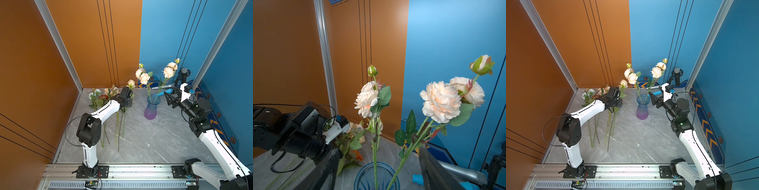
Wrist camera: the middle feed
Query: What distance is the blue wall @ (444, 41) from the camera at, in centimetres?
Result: 40.1
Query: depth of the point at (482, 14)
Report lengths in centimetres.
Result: 32.9
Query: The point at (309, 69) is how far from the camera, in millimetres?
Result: 737
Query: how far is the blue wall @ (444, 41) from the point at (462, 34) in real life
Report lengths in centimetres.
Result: 5.5
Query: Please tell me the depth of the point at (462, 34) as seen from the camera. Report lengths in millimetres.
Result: 368
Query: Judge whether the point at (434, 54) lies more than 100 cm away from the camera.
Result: No.
